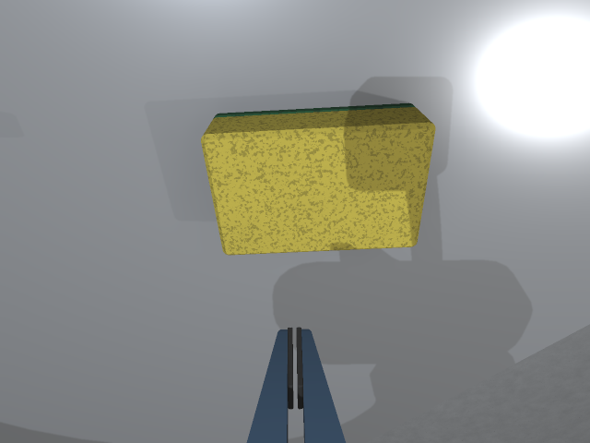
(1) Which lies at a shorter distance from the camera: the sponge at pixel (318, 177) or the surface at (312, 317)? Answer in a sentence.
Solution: Looking at the sponge at pixel (318, 177) and the surface at (312, 317), what sits nearer the lens is the sponge at pixel (318, 177).
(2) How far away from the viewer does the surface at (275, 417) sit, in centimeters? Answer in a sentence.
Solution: The depth of the surface at (275, 417) is 7 cm.
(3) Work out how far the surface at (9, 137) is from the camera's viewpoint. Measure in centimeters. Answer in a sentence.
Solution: The surface at (9, 137) sits 18 cm from the camera.
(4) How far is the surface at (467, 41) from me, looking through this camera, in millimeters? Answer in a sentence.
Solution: The z-distance from the camera to the surface at (467, 41) is 159 mm.
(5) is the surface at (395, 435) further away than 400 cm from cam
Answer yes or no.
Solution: no
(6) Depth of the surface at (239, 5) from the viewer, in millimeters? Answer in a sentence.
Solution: Along the camera's viewing axis, the surface at (239, 5) is 152 mm out.
